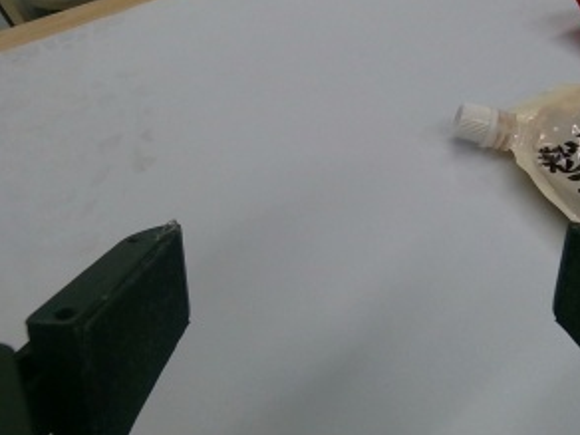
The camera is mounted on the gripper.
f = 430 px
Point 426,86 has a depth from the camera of 247 mm.
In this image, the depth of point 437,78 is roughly 250 mm.
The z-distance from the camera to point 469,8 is 295 mm.
